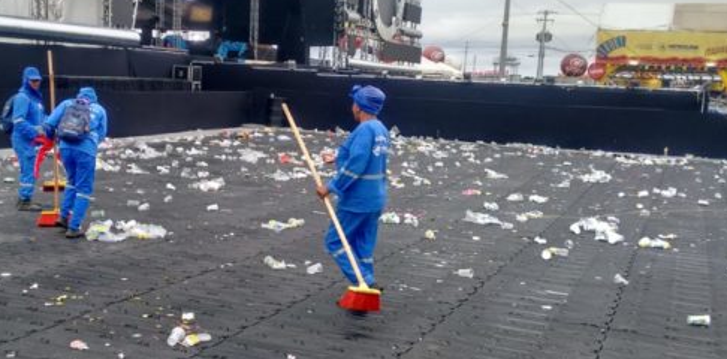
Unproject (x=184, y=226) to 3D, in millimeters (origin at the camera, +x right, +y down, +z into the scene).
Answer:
(-2275, 598, 10326)

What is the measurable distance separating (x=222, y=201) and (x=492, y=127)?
1513 cm

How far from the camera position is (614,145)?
2484 centimetres

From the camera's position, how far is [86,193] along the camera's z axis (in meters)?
9.23

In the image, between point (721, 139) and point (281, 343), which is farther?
point (721, 139)

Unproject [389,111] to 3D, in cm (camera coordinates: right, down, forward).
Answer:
(83, -222, 2725)

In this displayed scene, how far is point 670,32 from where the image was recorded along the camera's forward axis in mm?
43356

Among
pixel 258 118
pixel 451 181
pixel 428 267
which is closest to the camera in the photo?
pixel 428 267

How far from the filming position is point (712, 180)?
61.3 feet

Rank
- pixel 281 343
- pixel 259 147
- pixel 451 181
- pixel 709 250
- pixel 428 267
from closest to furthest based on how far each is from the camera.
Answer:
1. pixel 281 343
2. pixel 428 267
3. pixel 709 250
4. pixel 451 181
5. pixel 259 147

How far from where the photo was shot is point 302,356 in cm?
573

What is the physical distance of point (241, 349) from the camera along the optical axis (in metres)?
5.79

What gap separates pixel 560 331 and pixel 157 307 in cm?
328

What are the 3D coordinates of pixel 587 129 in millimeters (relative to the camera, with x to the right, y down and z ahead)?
(6571, -1468, 25111)

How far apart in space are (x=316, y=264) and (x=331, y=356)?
2.87 m

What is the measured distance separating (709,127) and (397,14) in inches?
1071

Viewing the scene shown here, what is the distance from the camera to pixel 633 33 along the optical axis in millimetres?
43968

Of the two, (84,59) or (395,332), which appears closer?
(395,332)

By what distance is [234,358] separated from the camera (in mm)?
5596

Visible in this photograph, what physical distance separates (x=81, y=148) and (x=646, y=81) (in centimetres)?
3732

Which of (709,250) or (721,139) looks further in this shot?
(721,139)

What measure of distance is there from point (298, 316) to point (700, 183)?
13638mm

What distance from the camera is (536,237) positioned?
35.9ft
